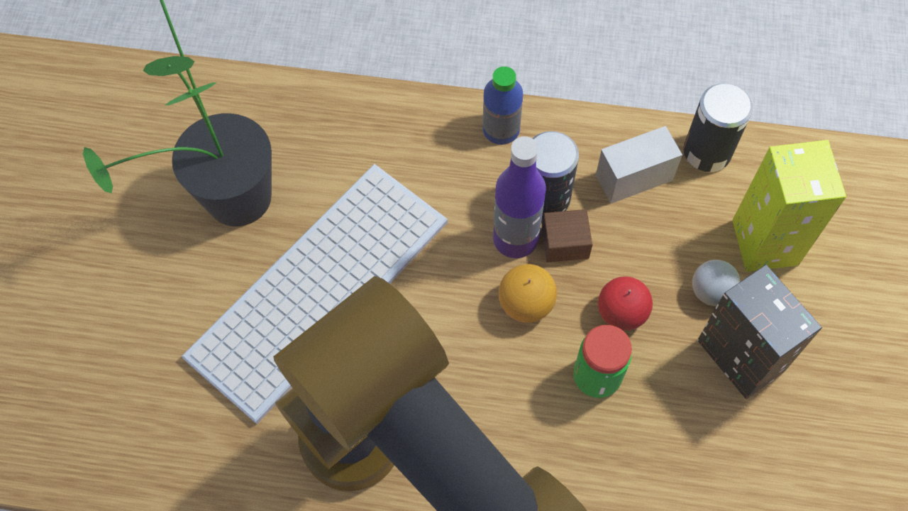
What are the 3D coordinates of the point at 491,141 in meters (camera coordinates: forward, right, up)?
(1.457, 0.051, 0.156)

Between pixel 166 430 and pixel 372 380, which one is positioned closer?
pixel 372 380

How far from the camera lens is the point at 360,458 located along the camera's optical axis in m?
1.232

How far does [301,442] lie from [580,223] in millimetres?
443

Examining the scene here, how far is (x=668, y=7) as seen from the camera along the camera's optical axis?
238.1 centimetres

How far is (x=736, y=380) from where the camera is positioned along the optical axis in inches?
50.92

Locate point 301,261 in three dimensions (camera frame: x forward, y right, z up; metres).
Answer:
(1.370, -0.196, -0.008)

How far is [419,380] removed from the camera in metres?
0.804

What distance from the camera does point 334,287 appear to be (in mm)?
1354

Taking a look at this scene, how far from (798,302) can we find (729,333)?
9.0 centimetres

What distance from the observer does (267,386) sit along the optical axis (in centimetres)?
129.7

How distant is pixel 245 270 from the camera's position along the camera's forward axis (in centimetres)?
138.1

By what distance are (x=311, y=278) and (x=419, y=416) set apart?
58.0 centimetres

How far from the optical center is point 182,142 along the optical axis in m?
1.333

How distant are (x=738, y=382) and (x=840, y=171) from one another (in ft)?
1.146

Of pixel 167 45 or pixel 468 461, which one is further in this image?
pixel 167 45

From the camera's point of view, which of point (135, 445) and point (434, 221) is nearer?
point (135, 445)
